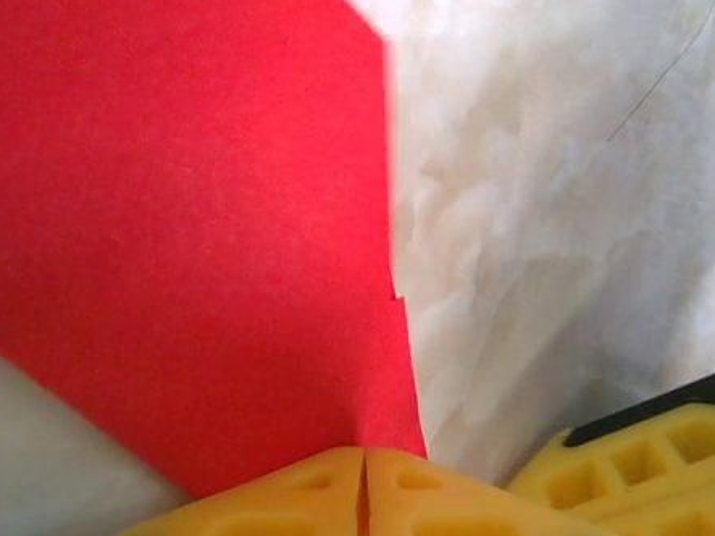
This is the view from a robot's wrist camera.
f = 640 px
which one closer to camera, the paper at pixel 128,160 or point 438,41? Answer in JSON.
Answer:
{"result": "paper at pixel 128,160"}
